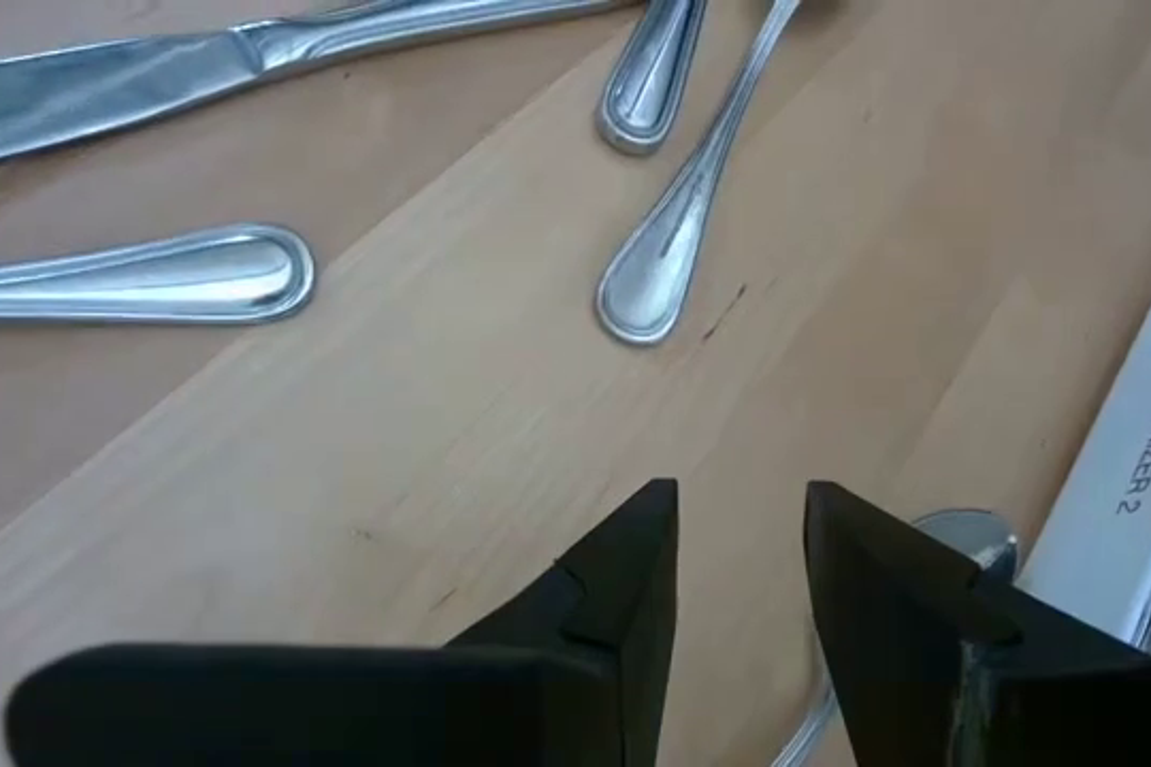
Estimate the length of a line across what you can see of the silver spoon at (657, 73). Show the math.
Physical size: about 1.9 cm
Edges: (620, 63), (685, 82)
Size in the image = sqrt((685 - 620)^2 + (82 - 63)^2) = 68 px
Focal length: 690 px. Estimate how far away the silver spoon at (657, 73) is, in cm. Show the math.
Distance from the camera = focal length * physical size / size in the image = 690 * 1.9 / 68 = 19.3 cm
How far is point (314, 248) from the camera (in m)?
0.152
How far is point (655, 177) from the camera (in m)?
0.187
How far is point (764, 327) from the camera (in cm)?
18.8
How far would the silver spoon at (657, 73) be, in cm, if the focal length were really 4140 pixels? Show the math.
Distance from the camera = focal length * physical size / size in the image = 4140 * 1.9 / 68 = 115.7 cm
